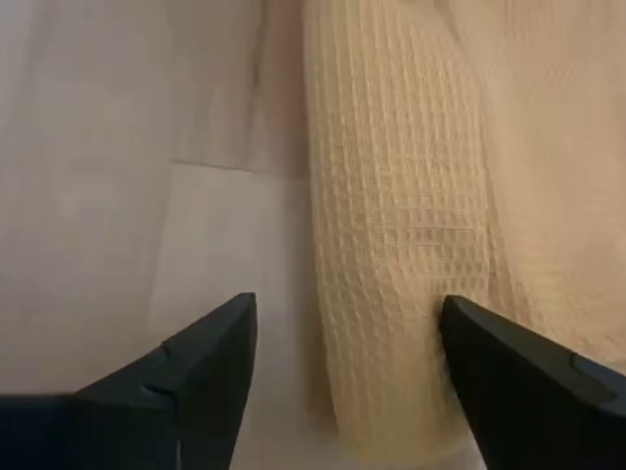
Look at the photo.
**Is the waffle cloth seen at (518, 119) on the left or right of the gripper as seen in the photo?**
Right

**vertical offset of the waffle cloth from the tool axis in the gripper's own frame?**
Up by 4.2 centimeters

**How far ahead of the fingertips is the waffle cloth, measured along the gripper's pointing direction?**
Approximately 5.8 centimeters

